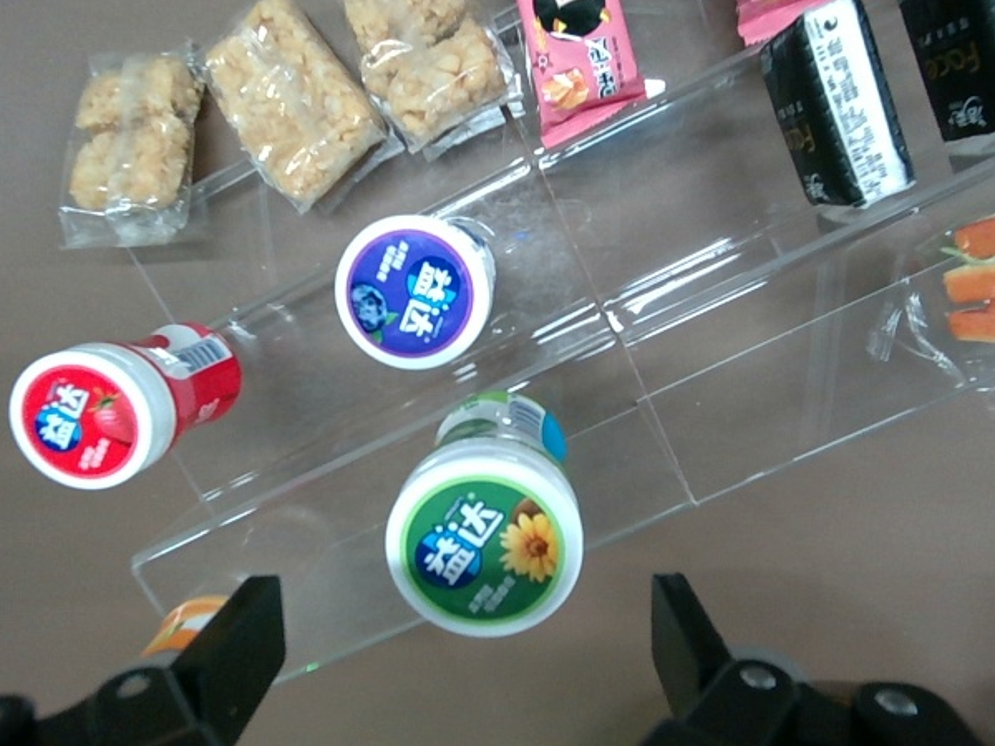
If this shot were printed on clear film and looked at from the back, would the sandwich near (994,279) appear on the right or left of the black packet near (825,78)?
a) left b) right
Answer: a
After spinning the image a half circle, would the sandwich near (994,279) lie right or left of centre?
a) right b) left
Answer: b
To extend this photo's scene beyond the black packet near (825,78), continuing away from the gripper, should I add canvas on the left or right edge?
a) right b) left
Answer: a
